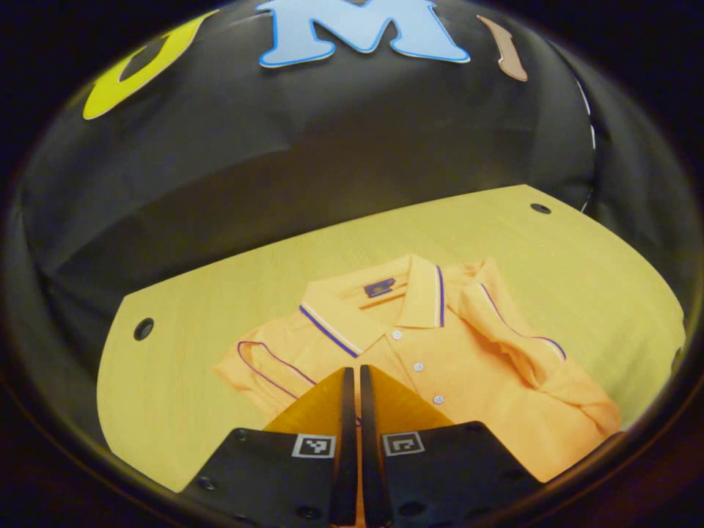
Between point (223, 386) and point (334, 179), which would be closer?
point (223, 386)

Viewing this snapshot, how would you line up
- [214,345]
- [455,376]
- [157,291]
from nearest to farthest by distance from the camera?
[455,376]
[214,345]
[157,291]

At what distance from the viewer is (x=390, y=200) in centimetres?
46.8

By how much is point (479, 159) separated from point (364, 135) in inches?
11.68

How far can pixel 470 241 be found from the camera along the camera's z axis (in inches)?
14.09

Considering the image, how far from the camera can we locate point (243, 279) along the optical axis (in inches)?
13.99

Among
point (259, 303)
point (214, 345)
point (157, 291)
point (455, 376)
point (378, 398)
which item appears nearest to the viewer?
point (378, 398)

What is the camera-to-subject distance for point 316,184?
402mm

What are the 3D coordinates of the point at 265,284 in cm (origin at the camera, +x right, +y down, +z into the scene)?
(-13.1, 3.6, 33.8)

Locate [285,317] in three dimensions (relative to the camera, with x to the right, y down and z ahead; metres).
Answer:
(-0.084, 0.076, 0.282)

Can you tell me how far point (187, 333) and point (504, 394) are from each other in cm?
40.0

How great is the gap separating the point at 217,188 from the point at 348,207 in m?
0.255

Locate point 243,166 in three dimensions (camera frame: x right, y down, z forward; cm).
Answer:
(-18.6, -19.0, 33.9)

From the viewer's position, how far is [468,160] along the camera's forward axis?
1.476 feet

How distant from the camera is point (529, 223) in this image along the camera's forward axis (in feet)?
1.241

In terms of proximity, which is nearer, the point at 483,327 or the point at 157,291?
the point at 483,327

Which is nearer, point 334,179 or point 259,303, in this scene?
point 259,303

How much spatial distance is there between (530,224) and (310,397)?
507 millimetres

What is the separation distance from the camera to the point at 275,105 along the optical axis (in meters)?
0.292

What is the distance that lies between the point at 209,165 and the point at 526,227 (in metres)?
0.605

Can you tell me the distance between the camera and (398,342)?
0.220 meters

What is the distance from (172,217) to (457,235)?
522mm

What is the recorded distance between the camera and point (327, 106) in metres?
0.316
